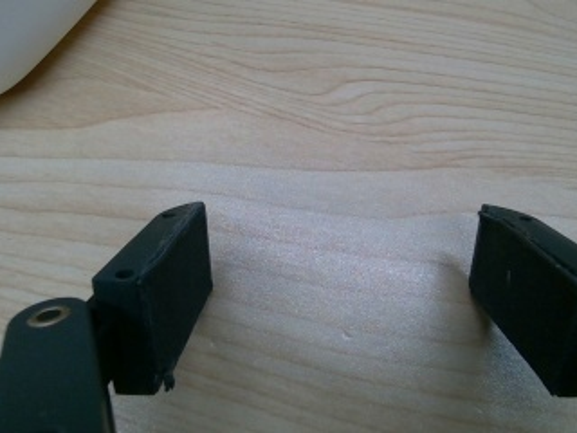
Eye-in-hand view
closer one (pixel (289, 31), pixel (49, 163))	Pixel (49, 163)
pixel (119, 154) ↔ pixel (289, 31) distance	8.4 cm
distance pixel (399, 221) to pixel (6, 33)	14.1 cm
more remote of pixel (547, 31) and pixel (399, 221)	Pixel (547, 31)
